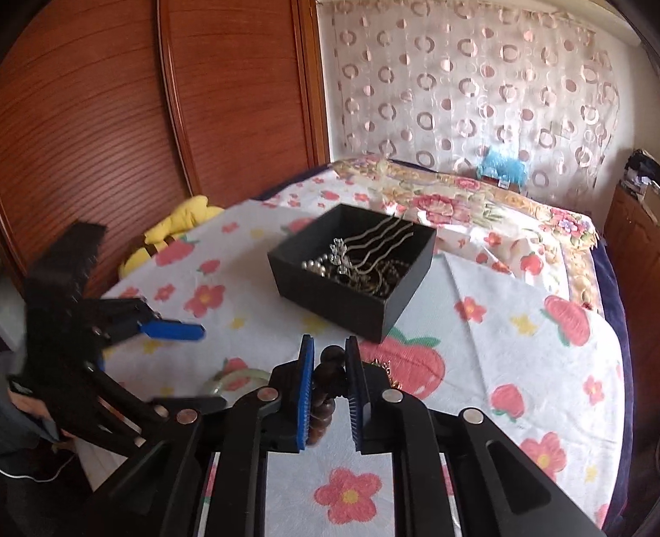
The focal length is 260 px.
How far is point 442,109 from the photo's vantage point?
1.547 meters

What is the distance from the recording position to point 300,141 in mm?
1237

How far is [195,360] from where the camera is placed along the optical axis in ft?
0.729

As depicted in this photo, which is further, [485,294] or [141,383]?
[485,294]

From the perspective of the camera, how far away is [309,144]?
1306mm

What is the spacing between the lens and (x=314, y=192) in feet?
3.410

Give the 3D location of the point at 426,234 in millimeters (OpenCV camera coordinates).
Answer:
(103, -37, 268)

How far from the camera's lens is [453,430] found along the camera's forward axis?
6.3 centimetres

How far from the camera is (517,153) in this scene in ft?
4.626

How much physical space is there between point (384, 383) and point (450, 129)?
206.6cm

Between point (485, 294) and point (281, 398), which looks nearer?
point (281, 398)

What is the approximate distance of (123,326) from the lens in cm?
15.9

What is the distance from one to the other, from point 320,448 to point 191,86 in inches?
40.76

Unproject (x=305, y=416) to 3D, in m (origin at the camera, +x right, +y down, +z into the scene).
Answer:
(-0.008, 0.046, 0.073)

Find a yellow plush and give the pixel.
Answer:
(178, 231)

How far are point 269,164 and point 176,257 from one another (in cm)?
88.2

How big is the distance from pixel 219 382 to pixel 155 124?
0.886 meters

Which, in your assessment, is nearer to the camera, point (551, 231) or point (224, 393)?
point (224, 393)
